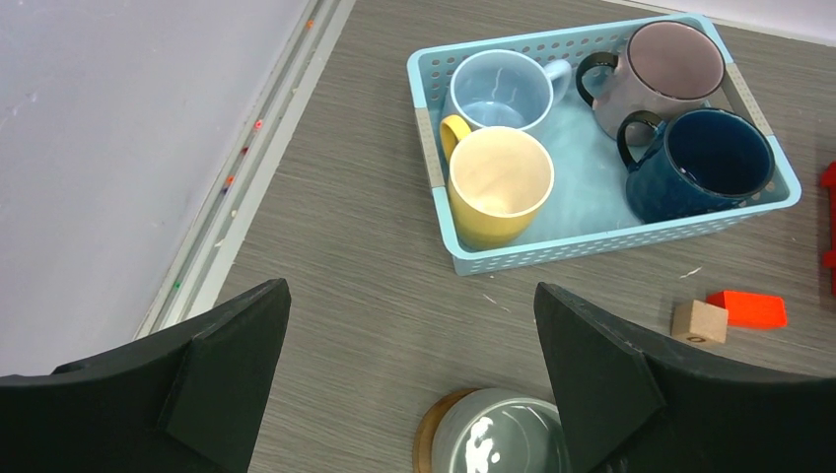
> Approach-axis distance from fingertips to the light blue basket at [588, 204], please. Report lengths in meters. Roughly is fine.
0.22 m
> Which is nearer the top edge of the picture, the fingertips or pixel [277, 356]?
The fingertips
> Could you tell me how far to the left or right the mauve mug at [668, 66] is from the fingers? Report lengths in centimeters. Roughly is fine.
Right by 23 cm
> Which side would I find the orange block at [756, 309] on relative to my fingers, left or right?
Right
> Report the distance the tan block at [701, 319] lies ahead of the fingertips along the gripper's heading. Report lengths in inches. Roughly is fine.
4 in
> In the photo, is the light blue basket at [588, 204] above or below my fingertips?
Above
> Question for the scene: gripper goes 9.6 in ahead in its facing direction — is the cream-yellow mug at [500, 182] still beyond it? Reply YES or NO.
NO
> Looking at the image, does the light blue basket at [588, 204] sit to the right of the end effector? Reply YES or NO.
YES
